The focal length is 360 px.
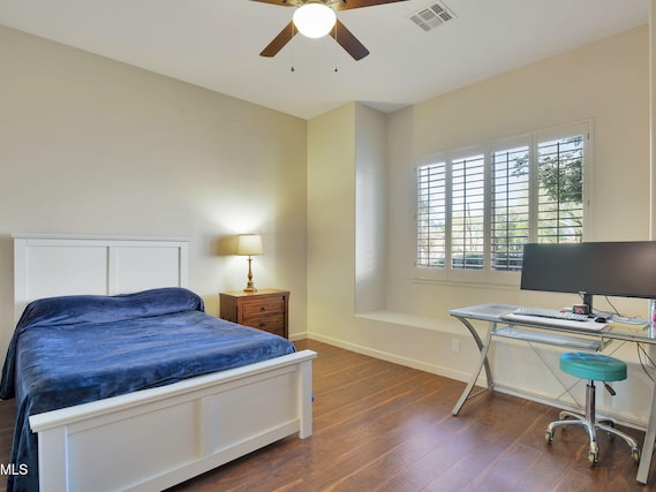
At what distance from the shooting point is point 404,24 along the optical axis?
293cm

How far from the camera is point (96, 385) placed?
163 cm

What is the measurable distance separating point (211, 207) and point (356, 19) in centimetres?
241

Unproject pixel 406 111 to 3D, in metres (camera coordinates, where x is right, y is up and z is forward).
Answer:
(0.98, 1.70, 4.63)

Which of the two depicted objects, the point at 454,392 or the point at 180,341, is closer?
the point at 180,341

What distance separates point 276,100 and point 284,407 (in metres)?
3.52

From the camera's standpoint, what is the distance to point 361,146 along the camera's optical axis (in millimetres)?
4505

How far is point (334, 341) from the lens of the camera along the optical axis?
15.2ft

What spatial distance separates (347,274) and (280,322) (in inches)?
39.5

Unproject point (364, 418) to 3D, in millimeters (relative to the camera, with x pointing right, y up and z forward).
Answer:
(264, -1259, 2659)

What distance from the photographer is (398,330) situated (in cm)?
397

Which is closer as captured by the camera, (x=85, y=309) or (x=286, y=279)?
(x=85, y=309)

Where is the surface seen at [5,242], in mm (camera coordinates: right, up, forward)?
(-2605, 27, 2829)

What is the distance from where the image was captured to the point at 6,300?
285cm

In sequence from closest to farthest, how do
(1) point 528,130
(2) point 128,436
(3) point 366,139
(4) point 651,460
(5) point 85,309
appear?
1. (2) point 128,436
2. (4) point 651,460
3. (5) point 85,309
4. (1) point 528,130
5. (3) point 366,139

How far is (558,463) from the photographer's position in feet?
7.03

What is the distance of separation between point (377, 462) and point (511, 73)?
373 centimetres

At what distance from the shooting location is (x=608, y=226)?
3.16 m

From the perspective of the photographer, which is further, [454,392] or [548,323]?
[454,392]

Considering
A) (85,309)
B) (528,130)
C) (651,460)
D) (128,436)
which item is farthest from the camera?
(528,130)

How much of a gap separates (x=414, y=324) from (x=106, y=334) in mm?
2877

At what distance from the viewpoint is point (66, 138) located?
3119 millimetres

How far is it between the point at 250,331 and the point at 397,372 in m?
1.80
